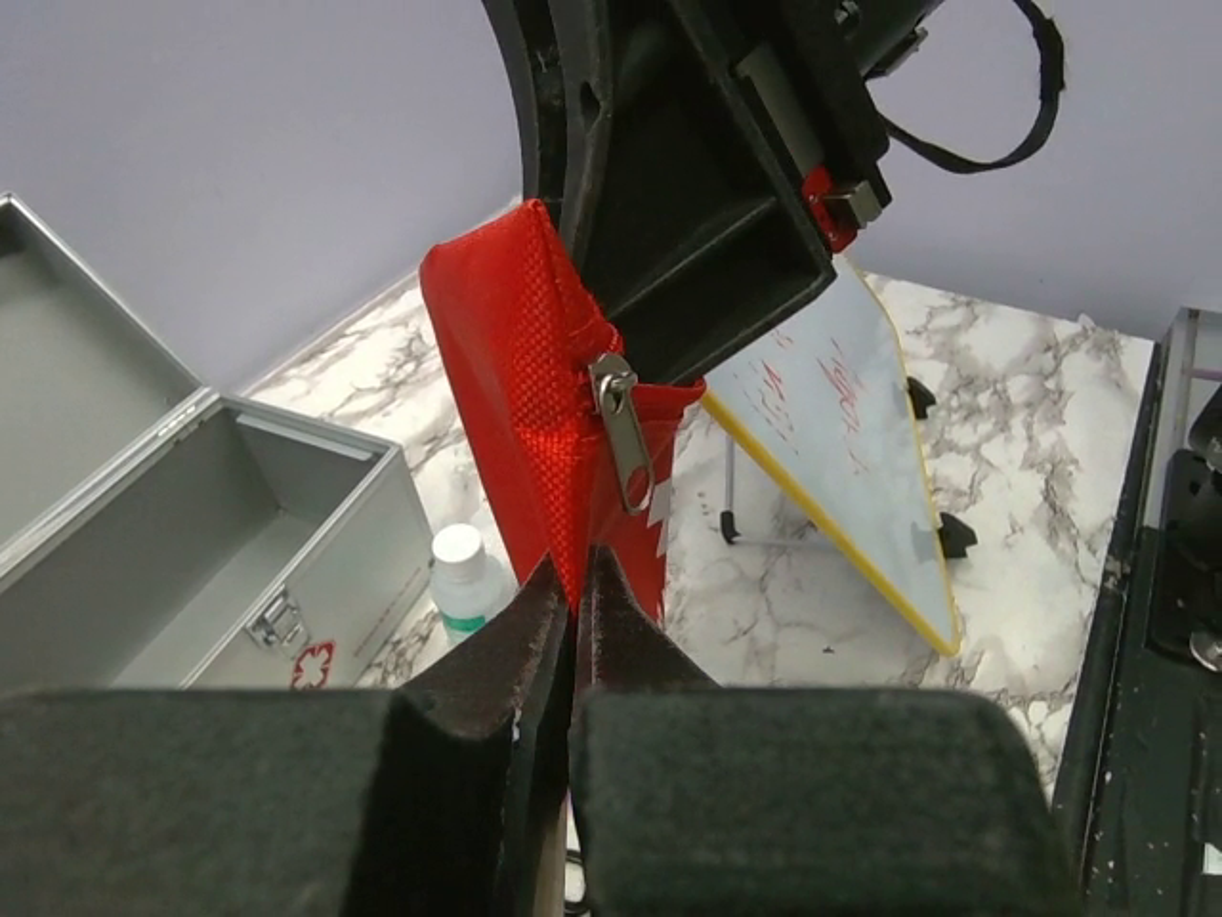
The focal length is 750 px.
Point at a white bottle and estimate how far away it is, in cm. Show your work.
Position in the image: (472, 587)
Opposite edges: (433, 597), (491, 558)
Apparent span = sqrt((491 - 433)^2 + (597 - 558)^2) = 70 px
Physical span: about 4.3 cm
Depth = focal length * physical span / apparent span = 750 * 4.3 / 70 = 46.1 cm
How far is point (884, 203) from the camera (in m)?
0.165
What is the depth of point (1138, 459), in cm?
58.0
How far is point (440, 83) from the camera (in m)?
0.806
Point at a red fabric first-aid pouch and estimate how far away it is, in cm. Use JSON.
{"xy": [569, 438], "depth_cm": 11.4}
